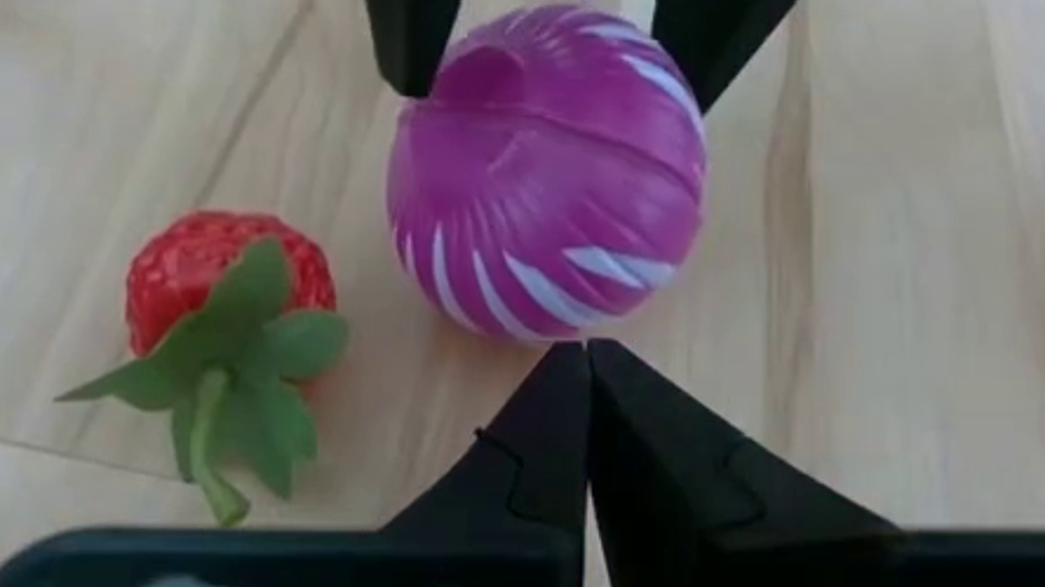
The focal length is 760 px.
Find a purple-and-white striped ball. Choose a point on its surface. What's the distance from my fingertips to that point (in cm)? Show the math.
Where the fingertips would meet: at (581, 372), depth ≈ 10.9 cm
Purple-and-white striped ball: at (548, 158), depth ≈ 10.4 cm
Ahead = object depth − fingertip depth = 10.4 − 10.9 = -0.5 cm
Right of the fingertips ≈ -0.5 cm
Down from the fingertips ≈ -3.0 cm
Total distance = √(ahead² + right² + down²) = √((-0.5)² + (-0.5)² + (-3.0)²) = 3.1 cm
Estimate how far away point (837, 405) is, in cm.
13.6
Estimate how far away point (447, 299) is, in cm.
11.5
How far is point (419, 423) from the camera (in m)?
0.128
